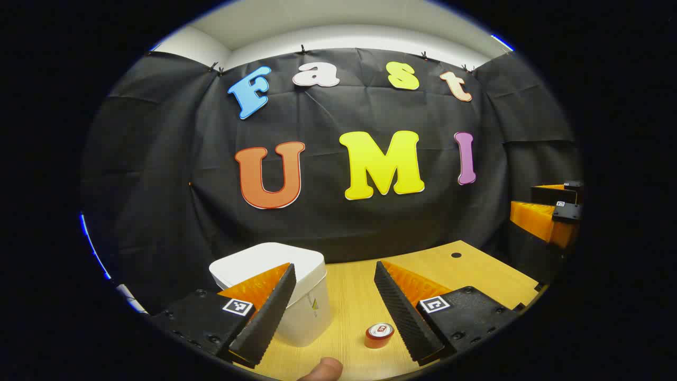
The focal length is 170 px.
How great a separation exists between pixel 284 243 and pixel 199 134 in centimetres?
74.3

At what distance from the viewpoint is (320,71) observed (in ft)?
2.041

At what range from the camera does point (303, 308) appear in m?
0.225

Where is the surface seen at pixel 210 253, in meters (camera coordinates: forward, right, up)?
(0.605, -0.615, -0.321)

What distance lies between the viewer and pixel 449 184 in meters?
0.680

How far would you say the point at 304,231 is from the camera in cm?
65.0

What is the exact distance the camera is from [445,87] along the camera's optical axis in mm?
661

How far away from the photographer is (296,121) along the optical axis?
64.2 centimetres

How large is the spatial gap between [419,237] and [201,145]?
114.5 centimetres

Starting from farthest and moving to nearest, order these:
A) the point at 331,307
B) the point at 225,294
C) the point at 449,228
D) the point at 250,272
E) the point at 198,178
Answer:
the point at 449,228 → the point at 198,178 → the point at 331,307 → the point at 250,272 → the point at 225,294

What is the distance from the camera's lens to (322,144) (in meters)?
0.646

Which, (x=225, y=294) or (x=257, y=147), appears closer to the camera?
(x=225, y=294)

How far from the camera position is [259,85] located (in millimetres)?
613

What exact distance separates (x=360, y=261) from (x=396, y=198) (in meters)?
0.347

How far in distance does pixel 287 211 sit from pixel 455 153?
0.831 metres

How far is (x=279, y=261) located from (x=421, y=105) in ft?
3.059

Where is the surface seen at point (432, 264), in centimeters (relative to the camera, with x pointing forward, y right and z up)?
(56.7, 39.5, -32.4)

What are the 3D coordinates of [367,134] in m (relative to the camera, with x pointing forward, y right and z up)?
(0.652, 0.123, 0.288)

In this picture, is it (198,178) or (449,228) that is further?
(449,228)

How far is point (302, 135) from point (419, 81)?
75.3cm

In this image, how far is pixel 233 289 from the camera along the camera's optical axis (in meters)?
0.083

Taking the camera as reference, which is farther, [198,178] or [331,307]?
[198,178]

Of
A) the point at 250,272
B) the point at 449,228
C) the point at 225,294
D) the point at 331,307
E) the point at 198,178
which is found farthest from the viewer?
the point at 449,228
